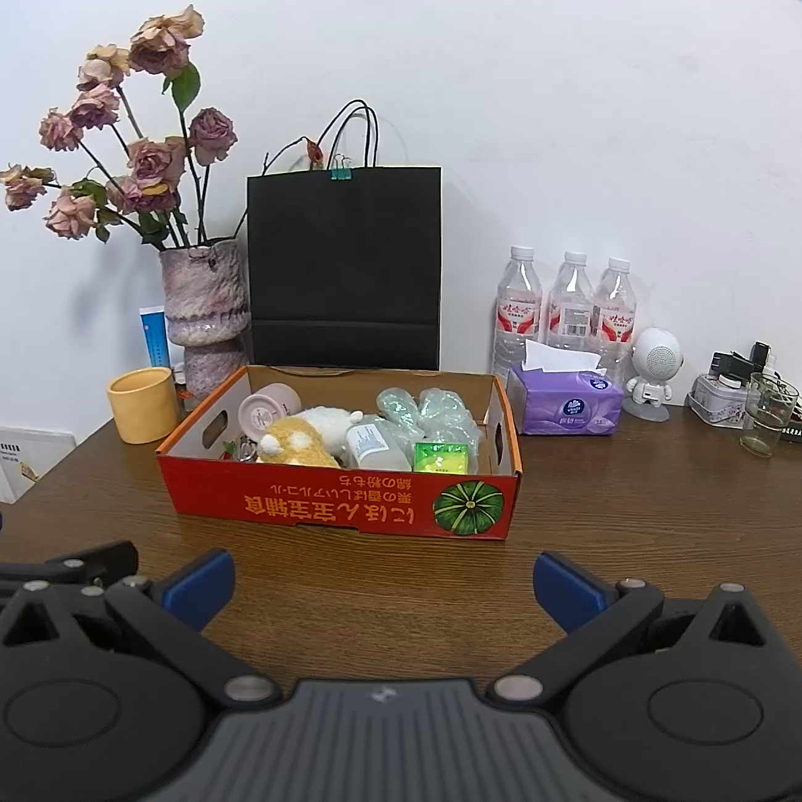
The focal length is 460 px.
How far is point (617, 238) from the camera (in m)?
0.57
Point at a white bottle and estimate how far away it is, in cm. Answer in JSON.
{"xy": [376, 446], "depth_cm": 40.9}
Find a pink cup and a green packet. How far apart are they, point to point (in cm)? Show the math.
Pink cup: at (265, 408), depth ≈ 47.0 cm
Green packet: at (441, 458), depth ≈ 41.8 cm
Difference across the image ≈ 18.4 cm
Depth difference = 47.0 − 41.8 = 5.2 cm
Distance = √(difference across the image² + depth difference²) = √(18.4² + 5.2²) = 19.1 cm
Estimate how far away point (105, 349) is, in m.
0.80
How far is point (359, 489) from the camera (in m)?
0.38
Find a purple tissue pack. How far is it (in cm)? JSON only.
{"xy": [567, 401], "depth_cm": 54.3}
